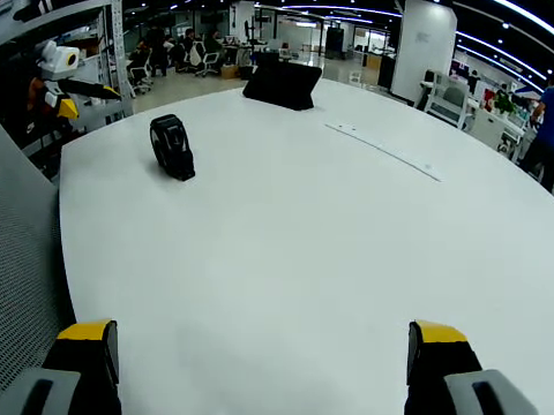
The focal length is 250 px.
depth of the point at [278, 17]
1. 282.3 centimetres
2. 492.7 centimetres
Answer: 2.
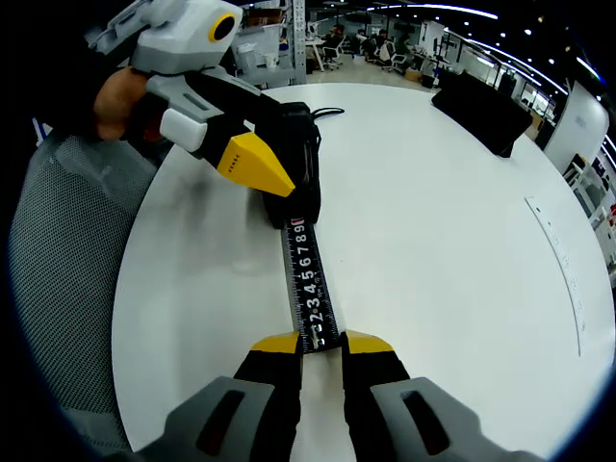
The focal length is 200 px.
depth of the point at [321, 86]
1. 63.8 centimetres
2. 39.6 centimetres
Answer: 2.
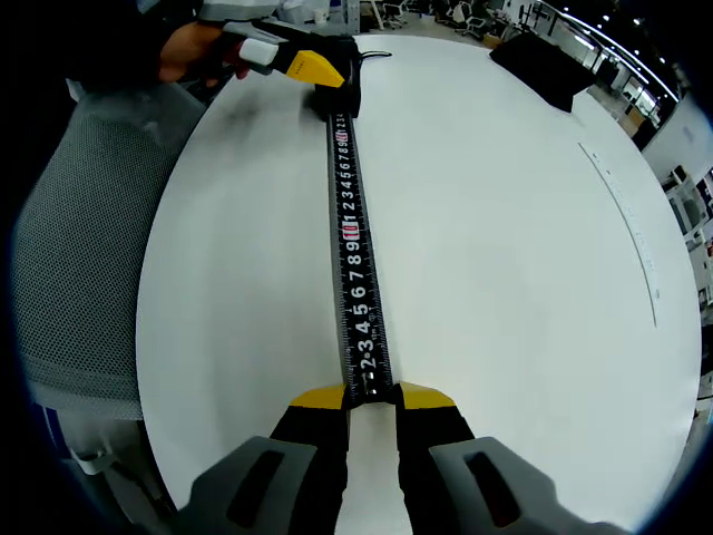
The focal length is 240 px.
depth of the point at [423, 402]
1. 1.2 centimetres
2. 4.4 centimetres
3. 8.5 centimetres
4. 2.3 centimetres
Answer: 3.
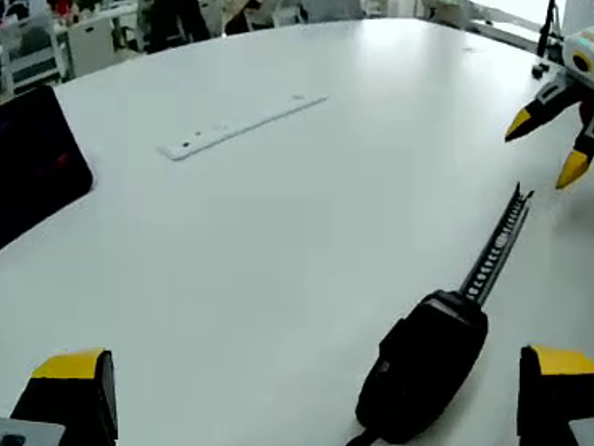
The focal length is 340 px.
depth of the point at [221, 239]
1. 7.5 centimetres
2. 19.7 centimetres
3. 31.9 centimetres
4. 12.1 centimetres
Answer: 3.
